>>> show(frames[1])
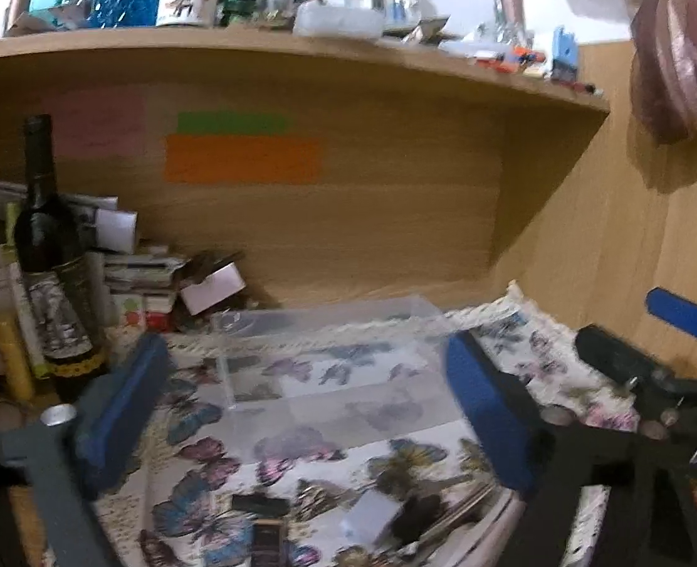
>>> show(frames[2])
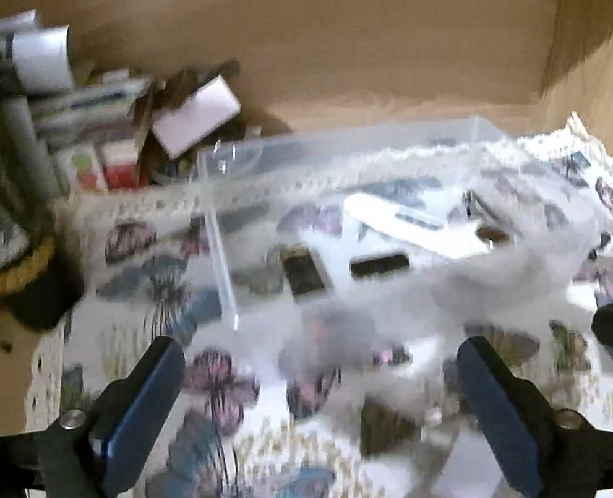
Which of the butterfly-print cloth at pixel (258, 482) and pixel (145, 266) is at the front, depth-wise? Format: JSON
{"result": "butterfly-print cloth at pixel (258, 482)"}

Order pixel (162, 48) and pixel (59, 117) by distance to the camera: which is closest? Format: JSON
{"result": "pixel (59, 117)"}

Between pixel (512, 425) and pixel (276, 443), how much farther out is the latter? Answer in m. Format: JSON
{"result_m": 0.113}

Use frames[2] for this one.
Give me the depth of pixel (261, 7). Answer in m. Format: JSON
{"result_m": 0.306}

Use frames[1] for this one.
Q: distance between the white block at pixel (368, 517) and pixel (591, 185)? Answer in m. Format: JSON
{"result_m": 0.465}

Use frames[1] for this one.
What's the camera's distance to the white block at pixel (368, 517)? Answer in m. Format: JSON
{"result_m": 0.232}

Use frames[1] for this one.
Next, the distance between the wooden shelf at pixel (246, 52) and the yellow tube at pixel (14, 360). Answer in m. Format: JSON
{"result_m": 0.376}

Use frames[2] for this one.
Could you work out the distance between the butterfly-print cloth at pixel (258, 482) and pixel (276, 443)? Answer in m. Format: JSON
{"result_m": 0.025}

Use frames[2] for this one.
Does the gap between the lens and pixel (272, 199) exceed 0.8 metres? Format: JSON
{"result": false}

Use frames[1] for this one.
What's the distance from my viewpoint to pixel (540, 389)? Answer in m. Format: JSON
{"result_m": 0.421}

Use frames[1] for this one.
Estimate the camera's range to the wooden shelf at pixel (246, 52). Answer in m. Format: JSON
{"result_m": 0.244}

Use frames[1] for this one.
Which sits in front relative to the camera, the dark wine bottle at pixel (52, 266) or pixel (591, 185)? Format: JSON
{"result": "dark wine bottle at pixel (52, 266)"}

